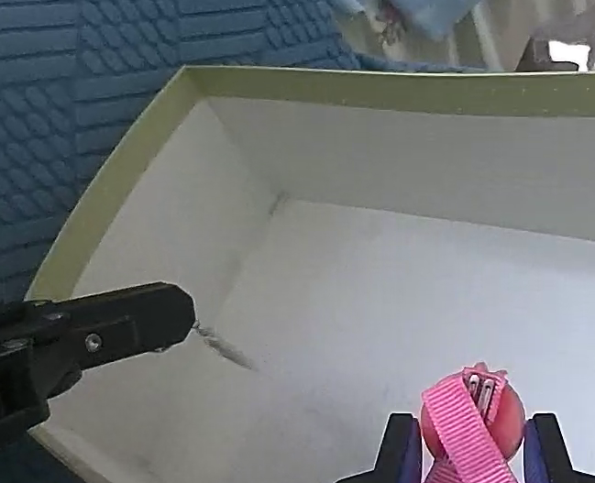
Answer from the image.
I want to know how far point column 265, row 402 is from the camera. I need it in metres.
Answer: 0.268 metres
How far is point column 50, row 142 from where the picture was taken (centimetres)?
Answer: 24.4 centimetres
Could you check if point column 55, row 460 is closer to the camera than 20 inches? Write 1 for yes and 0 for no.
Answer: 1
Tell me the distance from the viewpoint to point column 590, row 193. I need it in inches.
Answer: 7.8 inches
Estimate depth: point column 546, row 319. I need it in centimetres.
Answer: 22.3 centimetres
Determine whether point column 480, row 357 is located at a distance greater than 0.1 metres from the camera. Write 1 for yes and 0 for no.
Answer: 1
